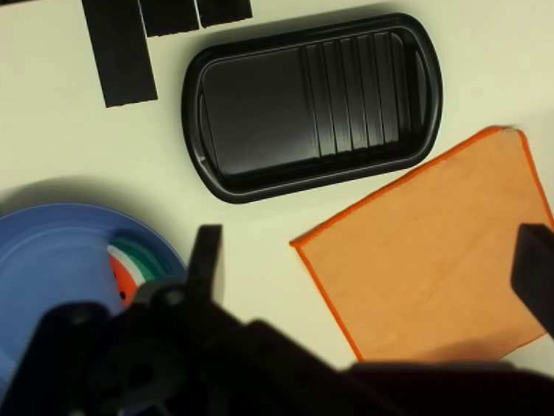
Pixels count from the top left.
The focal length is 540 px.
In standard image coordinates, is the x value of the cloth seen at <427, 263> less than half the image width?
No.
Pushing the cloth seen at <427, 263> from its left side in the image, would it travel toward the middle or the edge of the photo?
The edge.
